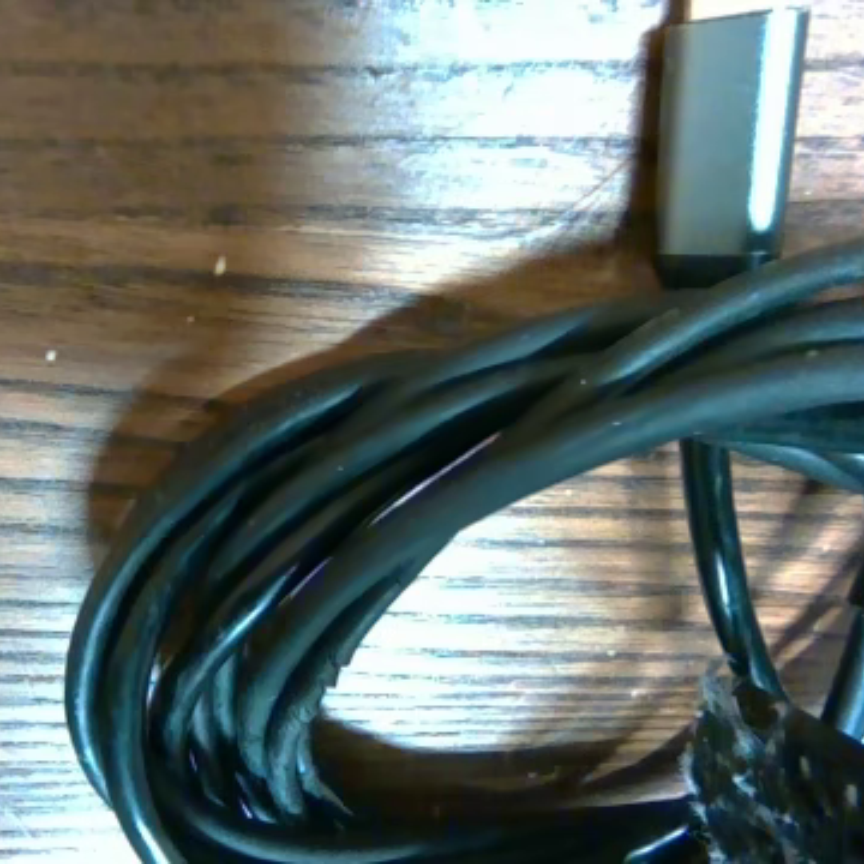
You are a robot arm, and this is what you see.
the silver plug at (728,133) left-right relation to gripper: right
